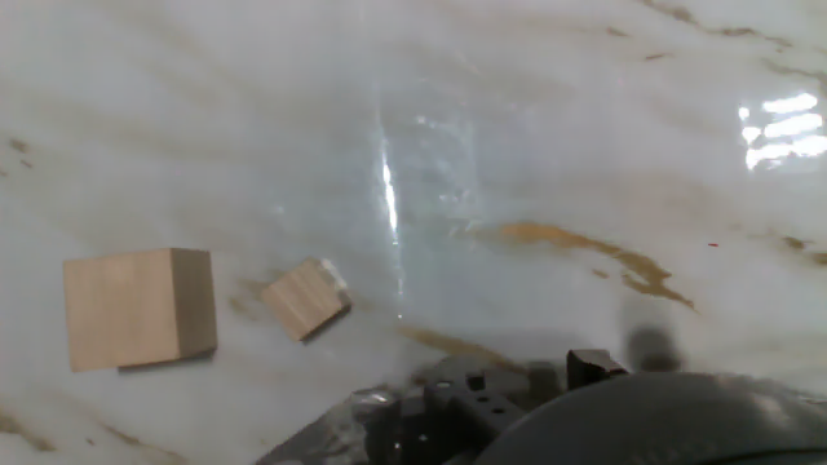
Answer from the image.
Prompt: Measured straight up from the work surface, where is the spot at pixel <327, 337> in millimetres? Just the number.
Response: 0

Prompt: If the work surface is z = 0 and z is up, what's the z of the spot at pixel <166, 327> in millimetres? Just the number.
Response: 46

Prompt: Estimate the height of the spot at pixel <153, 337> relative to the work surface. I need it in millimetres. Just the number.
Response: 46

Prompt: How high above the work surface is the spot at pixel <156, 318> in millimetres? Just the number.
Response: 46

